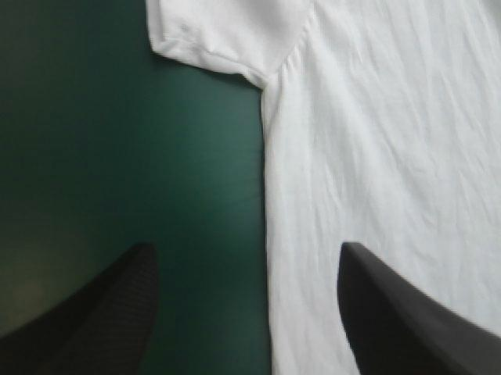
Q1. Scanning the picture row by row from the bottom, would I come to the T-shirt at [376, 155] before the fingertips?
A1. nope

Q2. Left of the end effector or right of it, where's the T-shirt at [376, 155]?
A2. right

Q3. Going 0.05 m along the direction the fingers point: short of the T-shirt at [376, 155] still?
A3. yep

